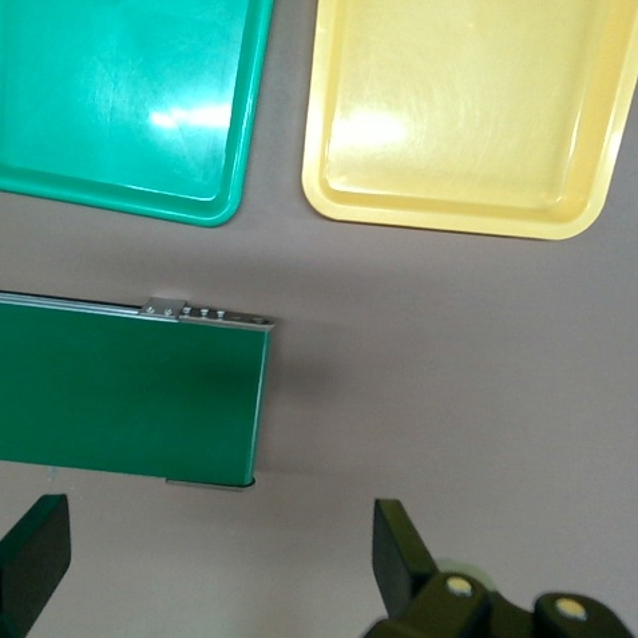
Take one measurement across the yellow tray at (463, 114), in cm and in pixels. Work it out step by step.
Actual span ≈ 26.3 cm
Opposite edges: (311, 94), (624, 121)
Span in the image = √((624 - 311)² + (121 - 94)²) = 314 px
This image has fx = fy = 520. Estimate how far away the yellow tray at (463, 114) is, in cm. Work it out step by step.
Distance from the camera = focal length · actual span / span in the image = 520 · 26.3 / 314 = 43.6 cm
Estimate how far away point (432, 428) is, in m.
0.533
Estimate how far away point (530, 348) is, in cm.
50.8
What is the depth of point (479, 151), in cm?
46.0
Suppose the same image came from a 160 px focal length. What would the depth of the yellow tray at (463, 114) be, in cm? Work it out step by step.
Distance from the camera = focal length · actual span / span in the image = 160 · 26.3 / 314 = 13.4 cm
